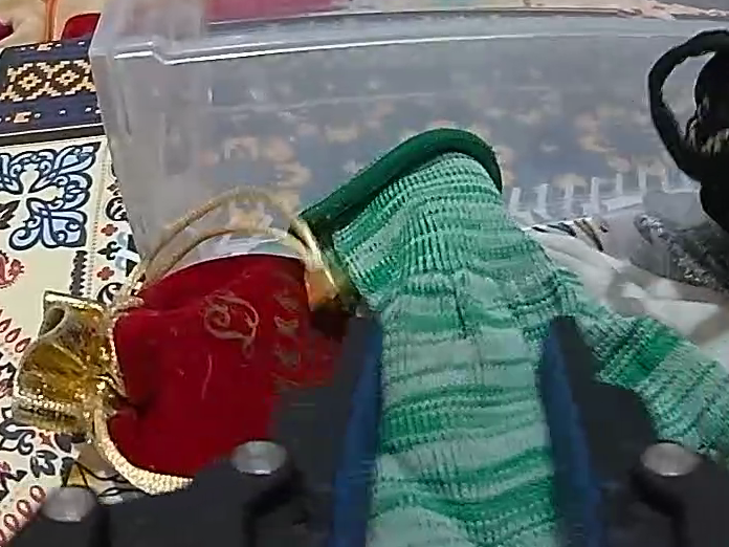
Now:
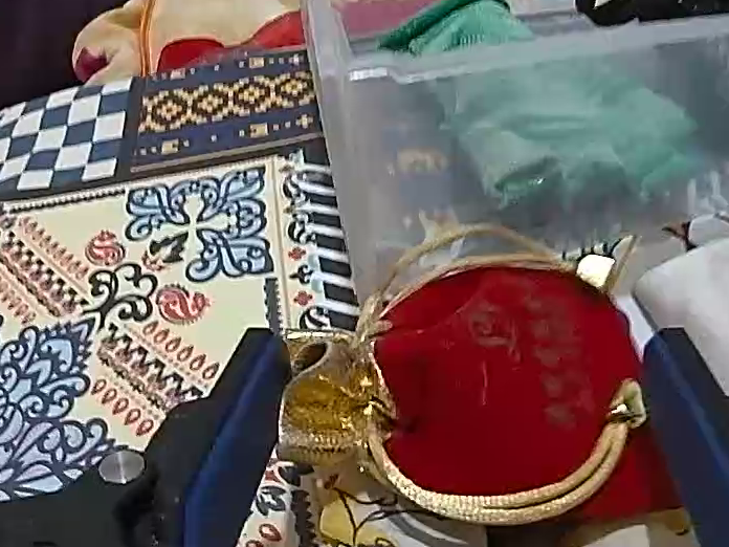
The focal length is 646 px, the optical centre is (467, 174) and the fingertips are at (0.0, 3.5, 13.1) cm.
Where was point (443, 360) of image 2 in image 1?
[170, 346]
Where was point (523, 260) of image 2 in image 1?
[293, 256]
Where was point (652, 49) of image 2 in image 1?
[479, 48]
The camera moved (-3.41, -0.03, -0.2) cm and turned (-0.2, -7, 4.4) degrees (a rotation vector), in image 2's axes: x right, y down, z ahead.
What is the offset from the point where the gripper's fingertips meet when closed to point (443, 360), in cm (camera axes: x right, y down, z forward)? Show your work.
In image 1: (170, 346)
Lens distortion: too large to triangulate
Depth ≈ 11.7 cm
Right of the camera = (x − centre x) × depth / focal length = (443 − 467) × 11.7 / 646 = -0.4 cm
Down from the camera = (y − centre y) × depth / focal length = (360 − 174) × 11.7 / 646 = 3.4 cm
Offset = (right, down, depth) − fingertips = (-0.4, 3.4, 11.7) − (0.0, 3.5, 13.1) = (-0.4, -0.1, -1.4) cm
Between the fingers? yes
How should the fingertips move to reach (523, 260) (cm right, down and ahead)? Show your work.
In image 1: (293, 256)
Lens distortion: small
With the camera's turn undone = (293, 256) rotated by (0.2, 7, -4.4) degrees = (382, 262)
Disparity in x = 382 − 523 = -141 px
Pixels from centre = 382 − 467 = -85 px
Depth = (focal length × move right − pixels from centre × move ahead) / disparity = (646 × (-3.41) − (-85) × (-0.2)) / (-141) = (-2202.86 − 17) / (-141) = -2219.86 / (-141) = 15.7 cm
Right of the camera = (x − centre x) × depth / focal length = (523 − 467) × 15.7 / 646 = 1.4 cm
Down from the camera = (y − centre y) × depth / focal length = (260 − 174) × 15.7 / 646 = 2.1 cm
Offset = (right, down, depth) − fingertips = (1.4, 2.1, 15.7) − (0.0, 3.5, 13.1) = (1.4, -1.4, 2.6) cm
Between the fingers? no
